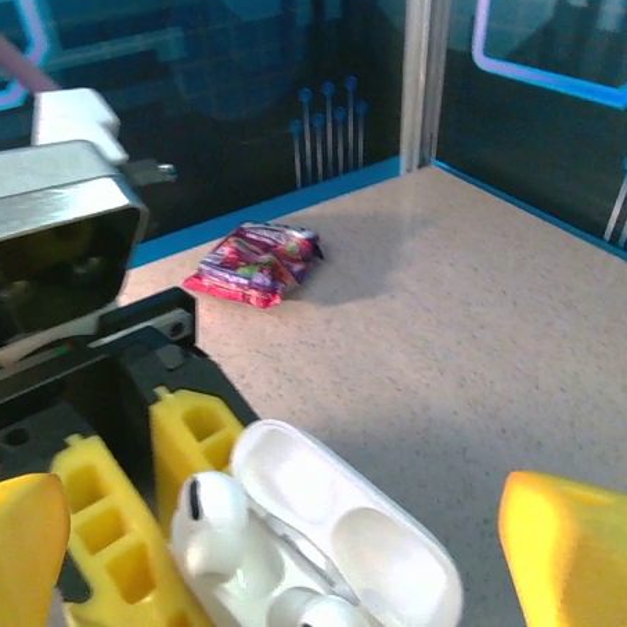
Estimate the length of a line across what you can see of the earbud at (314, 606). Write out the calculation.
Physical span ≈ 1.7 cm
Edges: (271, 606), (355, 606)
Span in pixels = 355 - 271 = 84 px
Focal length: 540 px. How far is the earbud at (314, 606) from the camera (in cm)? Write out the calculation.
Depth = focal length × physical span / span in pixels = 540 × 1.7 / 84 = 10.9 cm
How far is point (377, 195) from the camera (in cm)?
75.8
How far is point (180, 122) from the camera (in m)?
0.669
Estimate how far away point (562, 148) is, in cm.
65.5
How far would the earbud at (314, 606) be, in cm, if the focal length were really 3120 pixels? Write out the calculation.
Depth = focal length × physical span / span in pixels = 3120 × 1.7 / 84 = 63.1 cm
